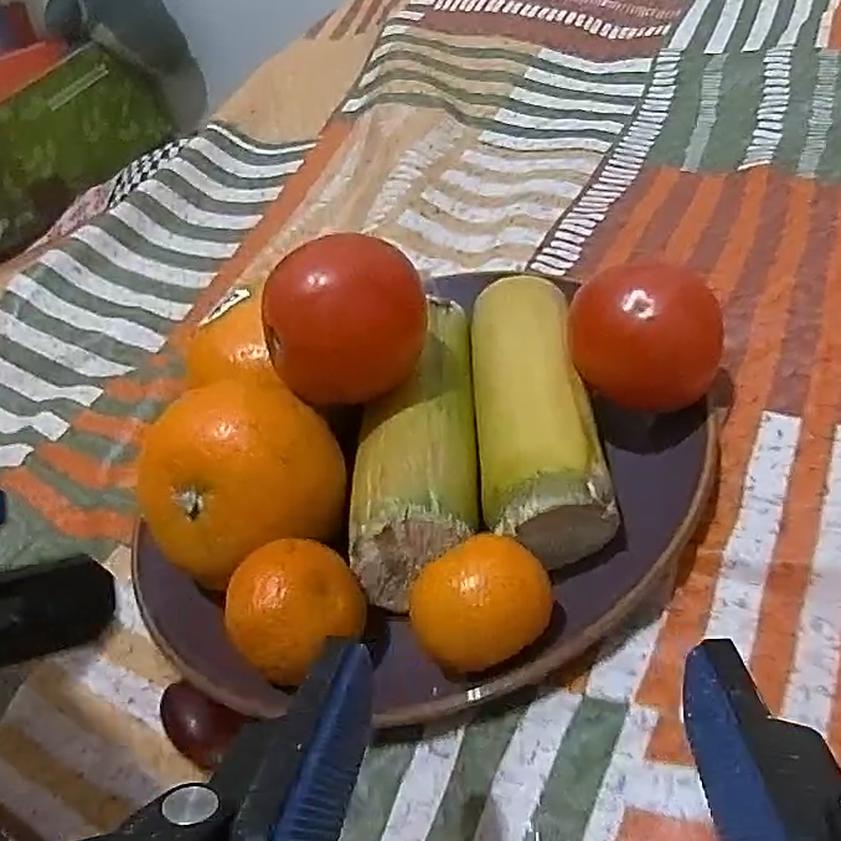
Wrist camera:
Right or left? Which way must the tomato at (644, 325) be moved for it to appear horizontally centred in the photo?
Left.
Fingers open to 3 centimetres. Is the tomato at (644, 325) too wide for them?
Yes.
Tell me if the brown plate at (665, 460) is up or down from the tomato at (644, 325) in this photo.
Down.
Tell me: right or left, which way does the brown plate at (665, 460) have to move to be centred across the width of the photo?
Left.
